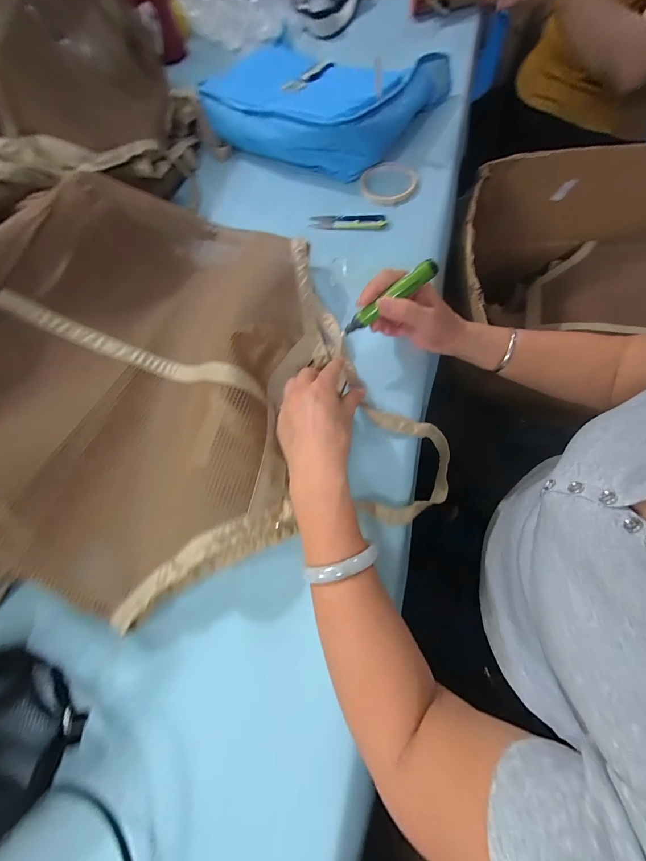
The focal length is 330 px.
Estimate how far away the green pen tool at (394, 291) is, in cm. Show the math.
Opposite edges: (344, 333), (437, 264)
True size across the view ≈ 12.2 cm
Size in the image = √((437 − 344)² + (333 − 264)²) = 116 px
Depth = focal length × true size ÷ size in the image = 330 × 12.2 ÷ 116 = 34.7 cm
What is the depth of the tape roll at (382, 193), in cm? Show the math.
Opposite edges: (359, 184), (419, 184)
True size across the view ≈ 9.9 cm
Size in the image = 419 − 359 = 60 px
Depth = focal length × true size ÷ size in the image = 330 × 9.9 ÷ 60 = 54.5 cm
